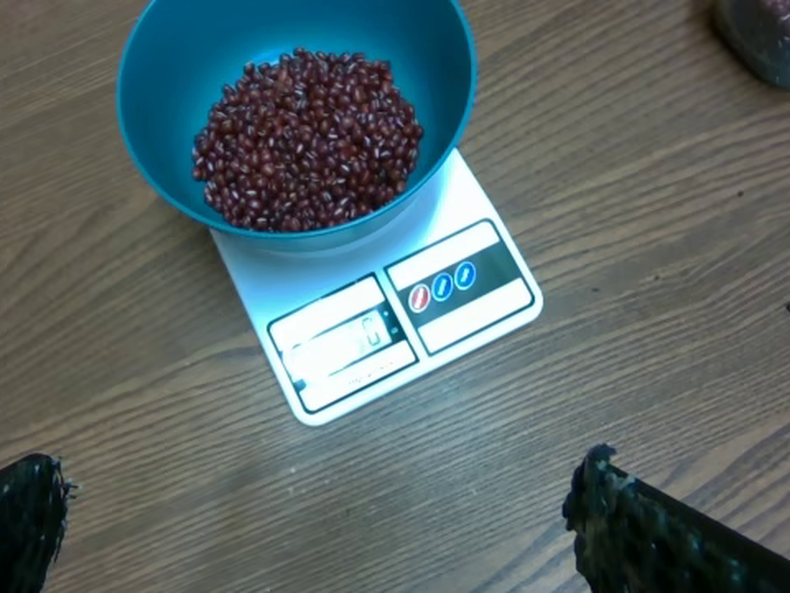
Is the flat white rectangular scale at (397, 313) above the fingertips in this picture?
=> Yes.
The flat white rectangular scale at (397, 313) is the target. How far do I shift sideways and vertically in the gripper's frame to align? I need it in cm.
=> It's 4 centimeters to the right and 7 centimeters down in the gripper's frame.
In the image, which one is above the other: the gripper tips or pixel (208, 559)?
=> The gripper tips appear above pixel (208, 559) in the image.
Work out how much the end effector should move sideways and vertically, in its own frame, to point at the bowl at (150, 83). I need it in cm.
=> In the gripper's own frame, pointing the fingers straight at the bowl at (150, 83) calls for a shift of 9 centimeters to the left and 5 centimeters up.
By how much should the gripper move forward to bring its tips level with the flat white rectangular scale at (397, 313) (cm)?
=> That'd be 19 centimeters.
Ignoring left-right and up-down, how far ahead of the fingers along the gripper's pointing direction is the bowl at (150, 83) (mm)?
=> About 218 millimeters along the axis.
